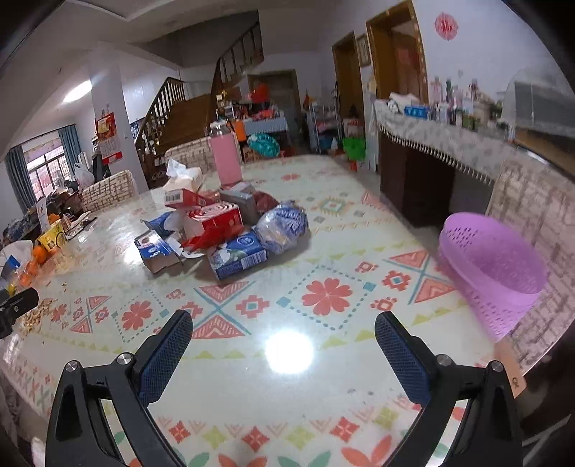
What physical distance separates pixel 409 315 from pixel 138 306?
0.34 m

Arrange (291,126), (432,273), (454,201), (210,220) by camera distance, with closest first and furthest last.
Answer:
1. (432,273)
2. (210,220)
3. (454,201)
4. (291,126)

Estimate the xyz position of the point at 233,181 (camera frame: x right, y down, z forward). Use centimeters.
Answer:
(-14.4, -19.0, 60.1)

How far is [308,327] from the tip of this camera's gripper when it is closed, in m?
0.09

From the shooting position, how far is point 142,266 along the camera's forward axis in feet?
1.09

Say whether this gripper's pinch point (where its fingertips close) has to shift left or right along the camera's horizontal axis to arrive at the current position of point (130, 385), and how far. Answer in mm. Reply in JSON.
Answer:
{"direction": "left", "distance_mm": 51}

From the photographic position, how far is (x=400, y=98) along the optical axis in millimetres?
1239

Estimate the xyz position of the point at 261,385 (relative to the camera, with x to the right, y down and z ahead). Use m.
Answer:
(-0.019, 0.116, 0.161)

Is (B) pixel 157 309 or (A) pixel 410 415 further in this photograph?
(B) pixel 157 309

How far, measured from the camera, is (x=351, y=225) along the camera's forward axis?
1.116 feet

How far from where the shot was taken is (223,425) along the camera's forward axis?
0.429 ft

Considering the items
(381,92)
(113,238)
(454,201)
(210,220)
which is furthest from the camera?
(381,92)

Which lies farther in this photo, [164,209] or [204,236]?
[164,209]

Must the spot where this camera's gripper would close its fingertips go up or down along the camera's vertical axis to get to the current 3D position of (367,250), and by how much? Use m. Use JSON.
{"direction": "up", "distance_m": 0.033}

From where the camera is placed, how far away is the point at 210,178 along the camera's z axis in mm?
700

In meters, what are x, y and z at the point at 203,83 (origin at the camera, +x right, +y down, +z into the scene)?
(-1.844, -3.820, 3.803)

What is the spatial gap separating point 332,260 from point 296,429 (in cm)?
20.4

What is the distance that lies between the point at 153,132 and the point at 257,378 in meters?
4.29

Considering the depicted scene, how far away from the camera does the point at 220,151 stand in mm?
545

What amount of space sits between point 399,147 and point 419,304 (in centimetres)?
147.1

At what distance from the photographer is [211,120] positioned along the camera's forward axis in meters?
2.50

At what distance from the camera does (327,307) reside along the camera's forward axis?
0.727 ft

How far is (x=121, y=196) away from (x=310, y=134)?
3.75 meters

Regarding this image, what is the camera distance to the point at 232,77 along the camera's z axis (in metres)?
3.57

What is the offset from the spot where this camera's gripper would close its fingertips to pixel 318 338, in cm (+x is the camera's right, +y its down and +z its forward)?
(3.1, 4.8, 6.4)

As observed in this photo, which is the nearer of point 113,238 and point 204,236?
point 204,236

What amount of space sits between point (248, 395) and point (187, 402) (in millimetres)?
58
